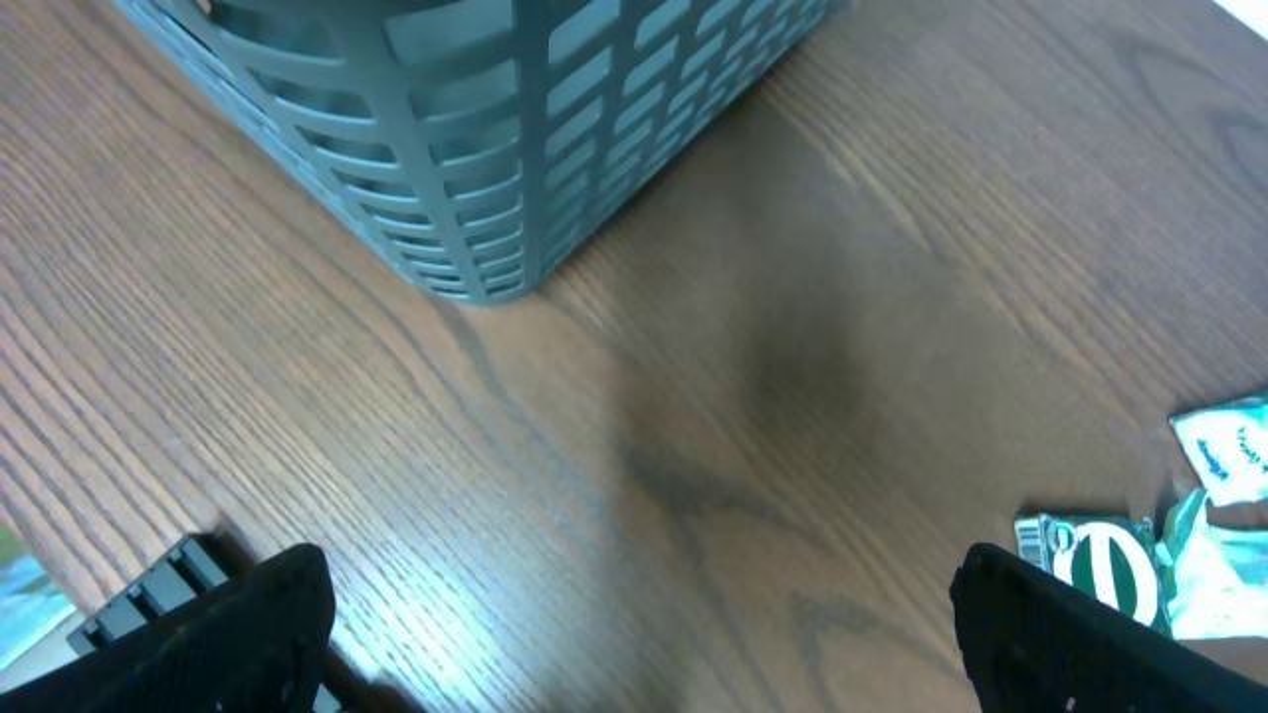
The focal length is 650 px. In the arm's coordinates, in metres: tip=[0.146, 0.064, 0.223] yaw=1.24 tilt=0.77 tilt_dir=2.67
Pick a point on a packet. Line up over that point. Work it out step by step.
Packet: at (1221, 432)
Spot straight below the gripper: (572, 568)
Gap right in the image ≈ 0.358 m
Gap up in the image ≈ 0.072 m
Image right, in the arm's axes = (cos(yaw), sin(yaw)) = (cos(1.24), sin(1.24)) = (0.325, 0.946)
Image up, in the arm's axes = (-sin(yaw), cos(yaw)) = (-0.946, 0.325)
Move = gap right * image right + gap up * image up = 0.358 * (0.325, 0.946) + 0.072 * (-0.946, 0.325) = (0.048, 0.362) m
Goal = tip + move = (0.146, 0.064) + (0.048, 0.362) = (0.194, 0.426) m
Length of the move = sqrt(0.048^2 + 0.362^2) = 0.365 m
Lined up before the move (within 0.02 m)? 0.365 >= 0.02, so no
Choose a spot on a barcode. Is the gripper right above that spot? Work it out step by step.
Barcode: at (1027, 527)
Spot straight below the gripper: (572, 568)
Gap right in the image ≈ 0.238 m
Gap up in the image ≈ 0.020 m
Image right, in the arm's axes = (cos(yaw), sin(yaw)) = (cos(1.24), sin(1.24)) = (0.325, 0.946)
Image up, in the arm's axes = (-sin(yaw), cos(yaw)) = (-0.946, 0.325)
Move = gap right * image right + gap up * image up = 0.238 * (0.325, 0.946) + 0.020 * (-0.946, 0.325) = (0.058, 0.232) m
Goal = tip + move = (0.146, 0.064) + (0.058, 0.232) = (0.204, 0.296) m
Length of the move = sqrt(0.058^2 + 0.232^2) = 0.239 m
Lined up (within 0.02 m)? 0.239 >= 0.02, so no
